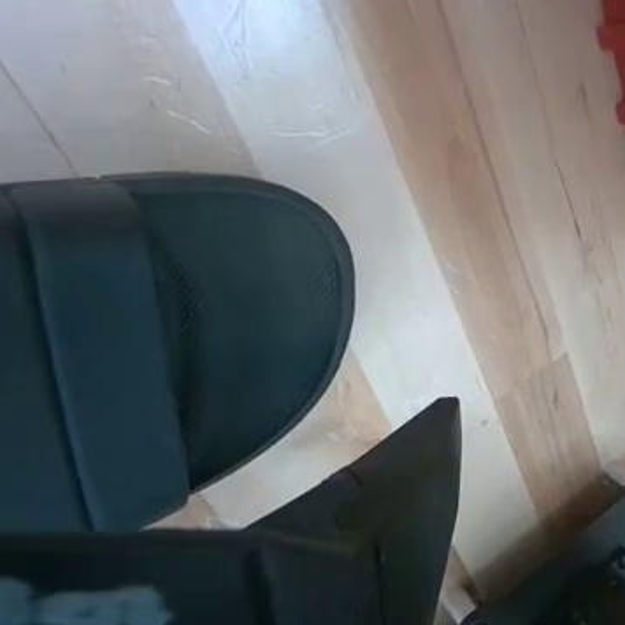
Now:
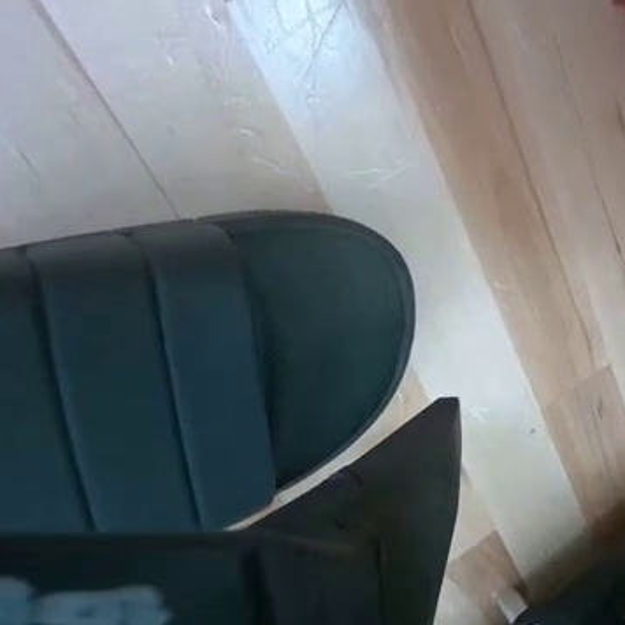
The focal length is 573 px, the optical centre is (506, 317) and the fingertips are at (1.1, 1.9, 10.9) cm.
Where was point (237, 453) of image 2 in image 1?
[140, 446]
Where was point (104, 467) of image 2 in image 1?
out of view
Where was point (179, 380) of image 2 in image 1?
[64, 361]
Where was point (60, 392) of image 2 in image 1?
out of view
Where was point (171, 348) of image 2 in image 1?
[51, 321]
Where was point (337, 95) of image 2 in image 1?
[270, 45]
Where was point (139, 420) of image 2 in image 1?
[10, 407]
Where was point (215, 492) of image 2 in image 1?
[110, 490]
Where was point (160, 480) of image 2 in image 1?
[39, 477]
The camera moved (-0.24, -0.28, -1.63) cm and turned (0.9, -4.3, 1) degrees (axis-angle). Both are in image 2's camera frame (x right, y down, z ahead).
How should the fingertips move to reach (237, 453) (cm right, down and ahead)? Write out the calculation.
Same point in image 1: (140, 446)
Lens distortion: small
Corrected for the turn = (140, 446) rotated by (-0.9, 4.3, -1) degrees = (199, 455)
Disparity in x = 199 - 237 = -38 px
Pixels from centre = 199 - 506 = -307 px
Depth = (focal length * move right - pixels from centre * move ahead) / disparity = (573 * (-0.24) - (-307) * (-1.63)) / (-38) = (-137.52 - 500.41) / (-38) = -637.93 / (-38) = 16.8 cm
Right of the camera = (x - centre x) * depth / focal length = (237 - 506) * 16.8 / 573 = -7.9 cm
Down from the camera = (y - centre y) * depth / focal length = (453 - 317) * 16.8 / 573 = 4.0 cm
Offset = (right, down, depth) - fingertips = (-7.9, 4.0, 16.8) - (1.1, 1.9, 10.9) = (-9.0, 2.1, 5.9) cm
Would closing now pinch that exact spot? no
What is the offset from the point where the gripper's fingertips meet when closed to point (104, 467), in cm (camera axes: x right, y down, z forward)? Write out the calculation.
Same point in image 1: out of view, so can't triangulate
Depth by eye: about 13.8 cm
Right of the camera = (x - centre x) * depth / focal length = (104 - 506) * 13.8 / 573 = -9.7 cm
Down from the camera = (y - centre y) * depth / focal length = (467 - 317) * 13.8 / 573 = 3.6 cm
Offset = (right, down, depth) - fingertips = (-9.7, 3.6, 13.8) - (1.1, 1.9, 10.9) = (-10.8, 1.7, 2.9) cm
Would closing now pinch that exact spot? no
